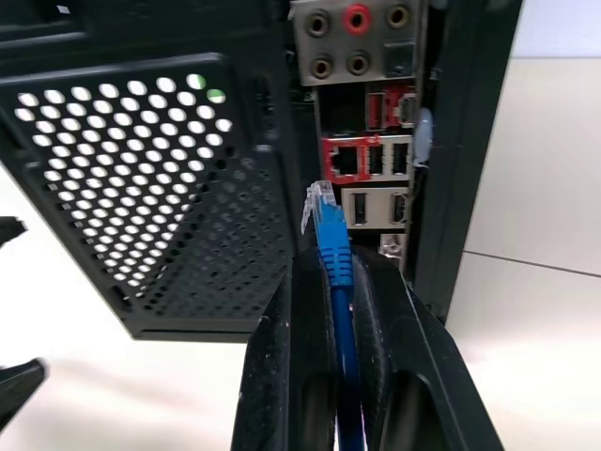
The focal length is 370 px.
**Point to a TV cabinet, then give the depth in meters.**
I can't see the TV cabinet here.

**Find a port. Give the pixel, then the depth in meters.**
(344, 161), 0.139 metres

